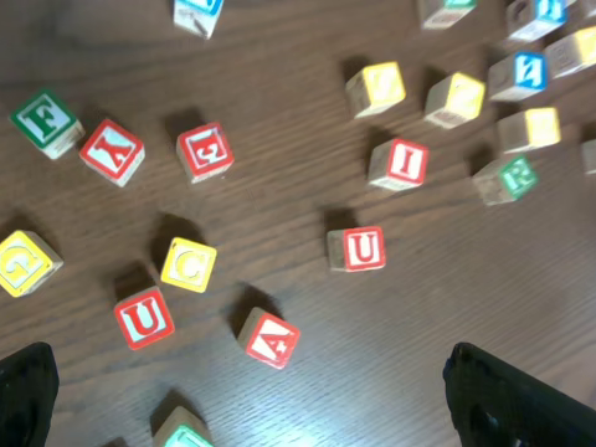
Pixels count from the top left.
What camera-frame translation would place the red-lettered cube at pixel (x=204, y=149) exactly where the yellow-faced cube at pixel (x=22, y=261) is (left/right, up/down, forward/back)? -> 10.7 cm left, then 7.3 cm down, then 2.9 cm back
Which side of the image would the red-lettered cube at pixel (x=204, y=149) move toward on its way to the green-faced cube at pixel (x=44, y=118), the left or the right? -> left
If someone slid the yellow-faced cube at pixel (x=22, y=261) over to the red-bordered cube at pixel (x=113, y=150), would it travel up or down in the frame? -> up
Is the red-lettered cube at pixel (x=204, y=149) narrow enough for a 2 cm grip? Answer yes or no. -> no
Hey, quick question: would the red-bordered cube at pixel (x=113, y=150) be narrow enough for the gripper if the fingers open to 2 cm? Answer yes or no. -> no
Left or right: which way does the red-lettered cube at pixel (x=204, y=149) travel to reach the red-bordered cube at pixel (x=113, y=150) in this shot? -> left
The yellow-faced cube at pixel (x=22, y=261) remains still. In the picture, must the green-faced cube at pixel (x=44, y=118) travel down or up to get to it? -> down
